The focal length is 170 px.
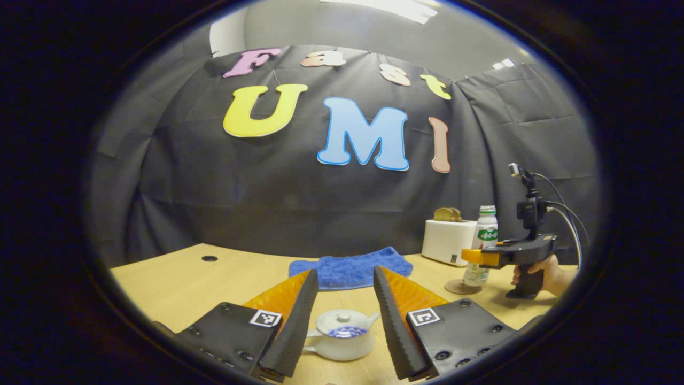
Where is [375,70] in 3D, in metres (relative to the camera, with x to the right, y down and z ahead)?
(0.158, -0.764, 0.667)

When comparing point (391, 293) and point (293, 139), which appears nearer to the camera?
point (391, 293)

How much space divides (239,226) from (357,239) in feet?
1.440

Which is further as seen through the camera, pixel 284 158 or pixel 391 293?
pixel 284 158

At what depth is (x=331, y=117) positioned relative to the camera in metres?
0.600

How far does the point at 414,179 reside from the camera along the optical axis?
2.203 ft

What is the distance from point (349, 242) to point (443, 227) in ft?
1.142

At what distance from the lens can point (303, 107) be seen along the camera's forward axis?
578 mm

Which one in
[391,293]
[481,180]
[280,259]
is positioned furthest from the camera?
[481,180]

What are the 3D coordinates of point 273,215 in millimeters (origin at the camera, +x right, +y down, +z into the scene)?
(-249, 73, 555)

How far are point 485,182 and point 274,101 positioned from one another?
3.514ft

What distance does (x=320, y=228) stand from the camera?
0.591 meters

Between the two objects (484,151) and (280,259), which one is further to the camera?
(484,151)

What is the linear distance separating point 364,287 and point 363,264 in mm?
97

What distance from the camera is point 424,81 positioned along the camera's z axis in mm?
745

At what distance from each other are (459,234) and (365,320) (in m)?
0.450

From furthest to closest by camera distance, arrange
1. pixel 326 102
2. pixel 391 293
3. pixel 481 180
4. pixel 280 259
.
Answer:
pixel 481 180
pixel 326 102
pixel 280 259
pixel 391 293

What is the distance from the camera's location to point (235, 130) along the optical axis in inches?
20.17

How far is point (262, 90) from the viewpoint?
0.535 meters

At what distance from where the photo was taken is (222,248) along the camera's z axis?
51.8cm

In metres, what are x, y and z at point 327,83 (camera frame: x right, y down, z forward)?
(-0.080, -0.567, 0.605)

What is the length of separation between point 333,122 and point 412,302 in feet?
2.161

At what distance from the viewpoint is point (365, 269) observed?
1.395ft
